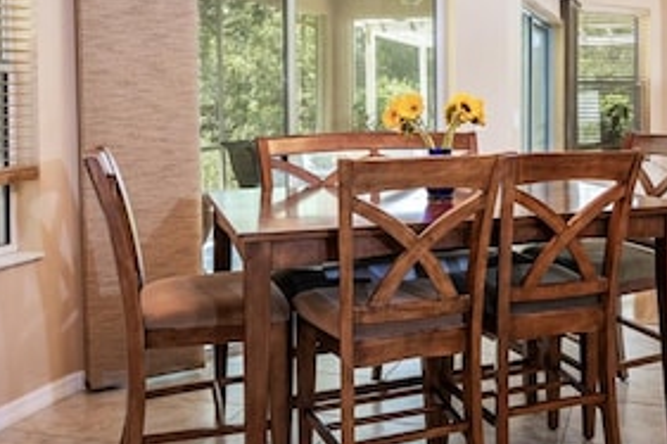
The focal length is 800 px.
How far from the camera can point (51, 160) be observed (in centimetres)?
343

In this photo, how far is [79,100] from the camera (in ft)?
11.5

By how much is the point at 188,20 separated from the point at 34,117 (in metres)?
0.79

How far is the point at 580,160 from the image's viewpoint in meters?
2.27

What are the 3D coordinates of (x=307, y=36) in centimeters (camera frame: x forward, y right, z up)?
(424, -13, 99)

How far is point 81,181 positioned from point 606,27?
5.60 metres

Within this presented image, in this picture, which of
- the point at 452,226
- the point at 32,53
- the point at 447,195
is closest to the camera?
the point at 452,226

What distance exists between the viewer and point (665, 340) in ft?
9.06

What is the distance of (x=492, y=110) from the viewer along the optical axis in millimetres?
4542

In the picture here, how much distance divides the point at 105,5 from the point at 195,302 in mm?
1580

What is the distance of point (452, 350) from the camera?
2.30 metres

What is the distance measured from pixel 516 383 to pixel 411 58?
1.96 metres

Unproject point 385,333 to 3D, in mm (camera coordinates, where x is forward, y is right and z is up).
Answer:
(2251, 150, -304)

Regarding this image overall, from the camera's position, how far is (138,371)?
2.40 m

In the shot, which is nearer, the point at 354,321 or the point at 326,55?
the point at 354,321

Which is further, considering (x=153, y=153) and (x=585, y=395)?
(x=153, y=153)

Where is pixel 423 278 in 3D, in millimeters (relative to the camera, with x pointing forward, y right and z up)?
(2661, 303, -183)

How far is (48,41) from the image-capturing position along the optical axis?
337 centimetres

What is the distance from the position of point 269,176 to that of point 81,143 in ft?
2.73

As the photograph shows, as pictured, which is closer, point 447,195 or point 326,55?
point 447,195

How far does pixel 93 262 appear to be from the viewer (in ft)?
11.7

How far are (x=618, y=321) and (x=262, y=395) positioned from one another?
145 cm

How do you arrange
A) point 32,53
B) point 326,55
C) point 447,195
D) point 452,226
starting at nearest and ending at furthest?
point 452,226 < point 447,195 < point 32,53 < point 326,55
